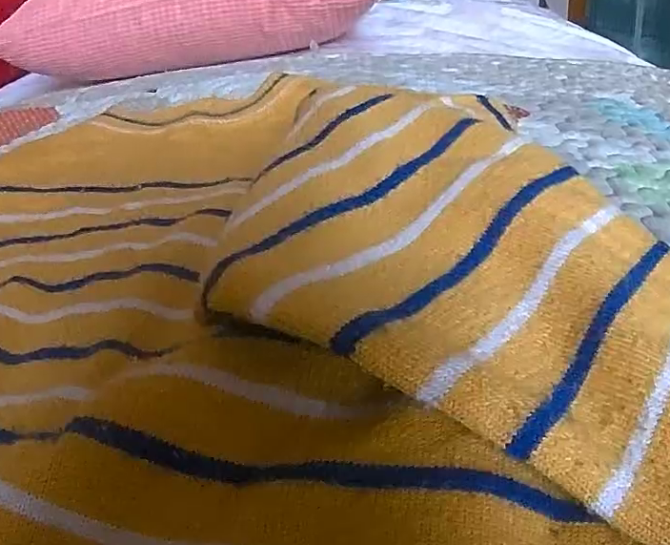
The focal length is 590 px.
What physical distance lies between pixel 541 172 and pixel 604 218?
0.085 ft

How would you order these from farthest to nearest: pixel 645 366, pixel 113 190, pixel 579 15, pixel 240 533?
pixel 579 15 > pixel 113 190 > pixel 645 366 > pixel 240 533

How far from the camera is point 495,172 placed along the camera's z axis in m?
0.18

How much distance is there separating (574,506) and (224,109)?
30.0cm

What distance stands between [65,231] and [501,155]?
175 millimetres

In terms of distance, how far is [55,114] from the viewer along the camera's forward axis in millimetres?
449

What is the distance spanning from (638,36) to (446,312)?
327.6 centimetres

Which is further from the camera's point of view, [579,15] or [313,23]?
[579,15]

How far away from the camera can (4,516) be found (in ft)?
0.30

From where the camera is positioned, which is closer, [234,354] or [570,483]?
[570,483]

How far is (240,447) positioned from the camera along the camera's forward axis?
116mm

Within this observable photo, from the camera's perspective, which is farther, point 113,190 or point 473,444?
point 113,190

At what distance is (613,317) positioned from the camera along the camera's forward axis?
0.13 metres

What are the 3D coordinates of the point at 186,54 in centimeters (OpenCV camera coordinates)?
(-14.4, -22.5, 54.9)

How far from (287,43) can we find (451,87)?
22.0cm

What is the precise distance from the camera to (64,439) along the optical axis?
0.11m

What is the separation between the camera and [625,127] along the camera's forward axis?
342 millimetres

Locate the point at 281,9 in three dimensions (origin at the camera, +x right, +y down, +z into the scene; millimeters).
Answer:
(-48, -254, 517)

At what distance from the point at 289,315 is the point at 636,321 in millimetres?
85

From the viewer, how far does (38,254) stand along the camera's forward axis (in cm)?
21.5

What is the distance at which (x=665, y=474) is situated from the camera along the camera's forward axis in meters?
0.10

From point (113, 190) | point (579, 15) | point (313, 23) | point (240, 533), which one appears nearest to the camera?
point (240, 533)

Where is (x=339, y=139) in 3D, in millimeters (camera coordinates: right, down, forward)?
(2, -48, 206)
